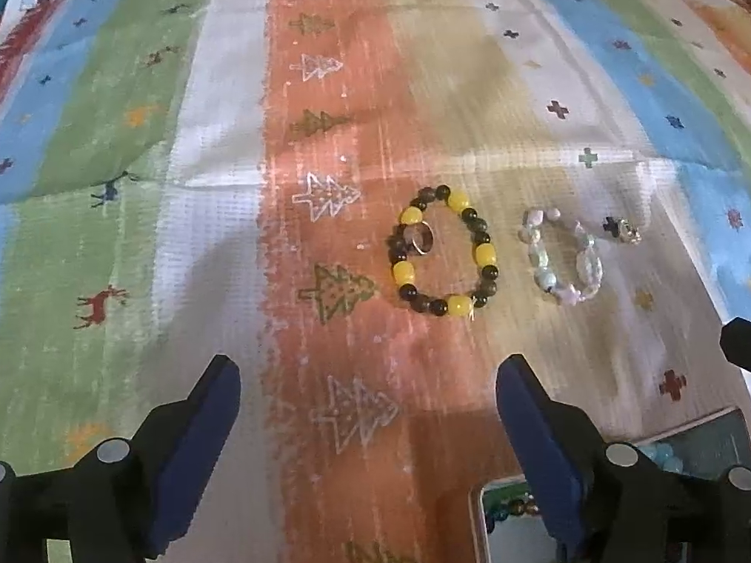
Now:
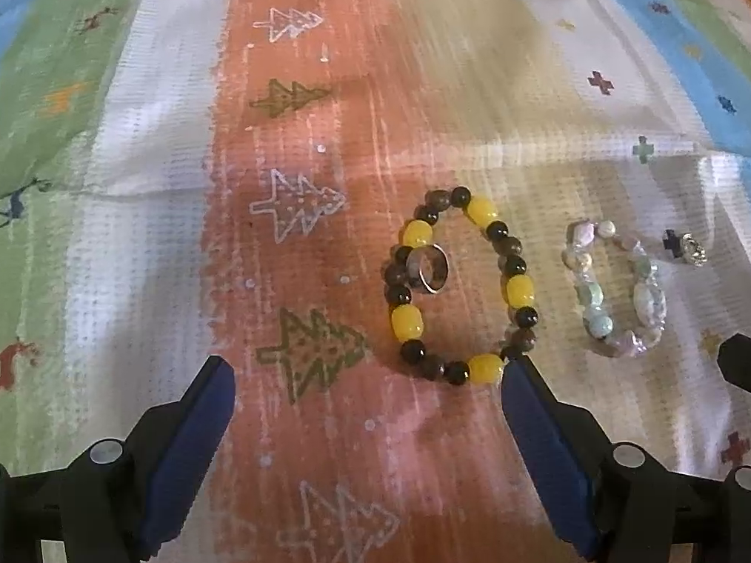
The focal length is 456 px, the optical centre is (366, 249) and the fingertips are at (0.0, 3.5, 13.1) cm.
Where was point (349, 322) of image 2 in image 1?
[363, 273]
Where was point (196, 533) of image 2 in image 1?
[249, 414]
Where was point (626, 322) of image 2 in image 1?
[569, 280]
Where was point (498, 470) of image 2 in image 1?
[471, 378]
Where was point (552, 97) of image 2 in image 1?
[515, 121]
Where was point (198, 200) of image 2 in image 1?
[254, 192]
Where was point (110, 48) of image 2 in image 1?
[175, 79]
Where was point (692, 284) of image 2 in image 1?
[629, 256]
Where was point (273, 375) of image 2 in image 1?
[310, 306]
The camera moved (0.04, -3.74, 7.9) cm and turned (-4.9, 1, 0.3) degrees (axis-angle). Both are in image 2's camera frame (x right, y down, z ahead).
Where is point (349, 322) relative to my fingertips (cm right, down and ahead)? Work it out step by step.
Same point in image 1: (363, 273)
Lens distortion: small
With the camera's turn undone = (363, 273) rotated by (4.9, -1, -0.3) degrees = (355, 234)
Shift in y = 234 − 322 = -88 px
Pixels from centre = 234 − 249 = -15 px
Depth = (focal length × move down − pixels from centre × move ahead) ÷ shift = (456 × (-3.74) − (-15) × 7.9) ÷ (-88) = (-1705.44 − (-118.5)) ÷ (-88) = -1586.94 ÷ (-88) = 18.0 cm
Right of the camera = (x − centre x) × depth ÷ focal length = (349 − 366) × 18.0 ÷ 456 = -0.7 cm
Down from the camera = (y − centre y) × depth ÷ focal length = (322 − 249) × 18.0 ÷ 456 = 2.9 cm
Offset = (right, down, depth) − fingertips = (-0.7, 2.9, 18.0) − (0.0, 3.5, 13.1) = (-0.7, -0.6, 4.9) cm
Between the fingers? no
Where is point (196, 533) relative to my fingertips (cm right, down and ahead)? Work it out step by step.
Same point in image 1: (249, 414)
Lens distortion: too large to triangulate
Depth ≈ 12.9 cm
Right of the camera ≈ -6.0 cm
Down from the camera ≈ 10.0 cm
Offset = (right, down, depth) − fingertips = (-6.0, 10.0, 12.9) − (0.0, 3.5, 13.1) = (-6.0, 6.5, -0.2) cm
Between the fingers? no
